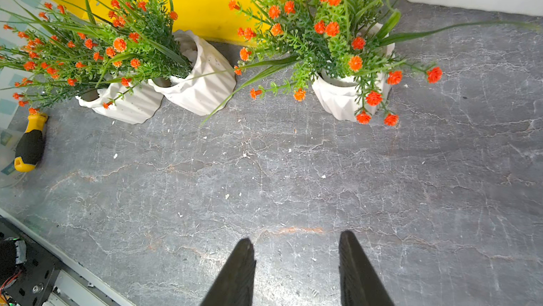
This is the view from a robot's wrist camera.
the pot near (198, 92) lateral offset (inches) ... left by 4.8
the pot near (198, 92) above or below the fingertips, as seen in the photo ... above
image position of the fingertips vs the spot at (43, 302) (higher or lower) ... higher
